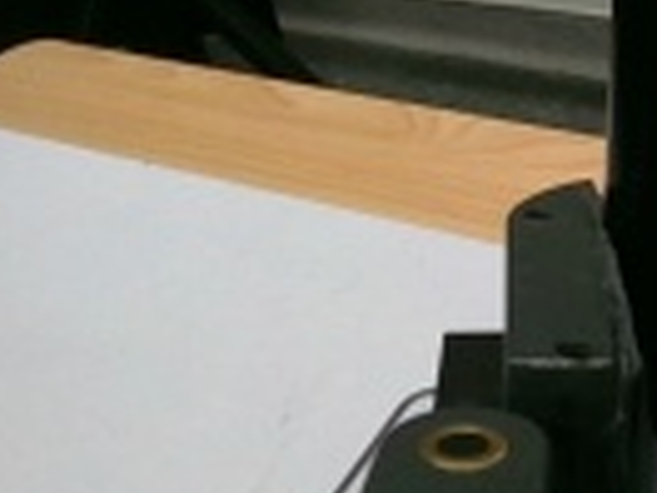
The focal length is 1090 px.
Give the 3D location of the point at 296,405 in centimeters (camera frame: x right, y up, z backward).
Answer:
(-0.9, -5.1, -36.0)

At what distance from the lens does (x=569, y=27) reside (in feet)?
5.155

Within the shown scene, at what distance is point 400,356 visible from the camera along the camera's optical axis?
0.363 m

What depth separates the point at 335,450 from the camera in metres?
0.341

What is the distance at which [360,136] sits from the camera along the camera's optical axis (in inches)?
19.90

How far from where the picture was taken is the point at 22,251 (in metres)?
0.469

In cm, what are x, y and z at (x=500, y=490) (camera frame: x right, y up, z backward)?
(1.0, -1.5, -6.5)

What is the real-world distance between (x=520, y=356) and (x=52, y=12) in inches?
59.98

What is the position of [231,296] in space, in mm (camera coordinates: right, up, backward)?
(-33, -18, -411)

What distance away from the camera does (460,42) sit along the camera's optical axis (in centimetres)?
170.5

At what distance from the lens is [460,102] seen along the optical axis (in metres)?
1.598

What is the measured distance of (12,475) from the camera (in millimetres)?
372

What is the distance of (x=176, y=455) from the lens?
1.178 ft

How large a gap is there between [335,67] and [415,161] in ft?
4.318
